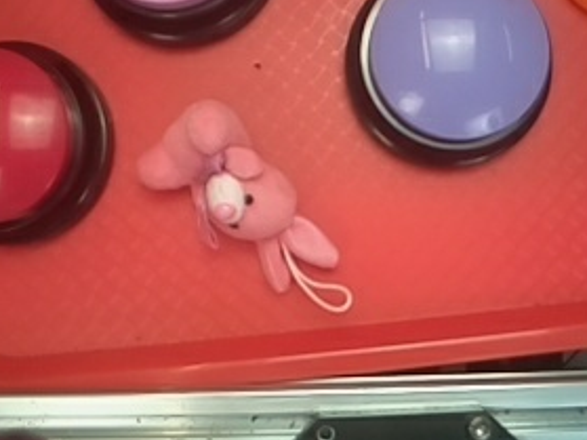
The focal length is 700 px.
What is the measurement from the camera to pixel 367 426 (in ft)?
0.893

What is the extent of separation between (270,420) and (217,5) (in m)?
0.169

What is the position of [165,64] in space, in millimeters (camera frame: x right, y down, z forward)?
(-55, -67, 302)

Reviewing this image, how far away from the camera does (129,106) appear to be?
0.303 meters

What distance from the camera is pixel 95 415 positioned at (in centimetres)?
29.1

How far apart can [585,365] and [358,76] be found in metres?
0.154

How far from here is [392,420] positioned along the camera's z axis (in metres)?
0.272

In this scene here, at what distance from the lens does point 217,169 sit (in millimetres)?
273

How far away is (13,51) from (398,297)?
18.5cm

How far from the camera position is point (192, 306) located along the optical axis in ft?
0.981

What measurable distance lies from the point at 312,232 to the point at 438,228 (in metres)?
0.054

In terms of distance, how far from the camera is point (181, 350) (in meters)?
0.296

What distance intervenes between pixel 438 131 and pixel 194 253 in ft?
0.375

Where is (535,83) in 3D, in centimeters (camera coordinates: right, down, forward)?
(9.4, -5.4, 26.6)

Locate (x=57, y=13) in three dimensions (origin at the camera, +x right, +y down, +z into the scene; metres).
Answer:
(-0.103, -0.089, 0.306)

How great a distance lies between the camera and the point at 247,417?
284 millimetres

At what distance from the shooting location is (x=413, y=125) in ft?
0.883

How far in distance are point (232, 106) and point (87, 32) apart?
0.071 m
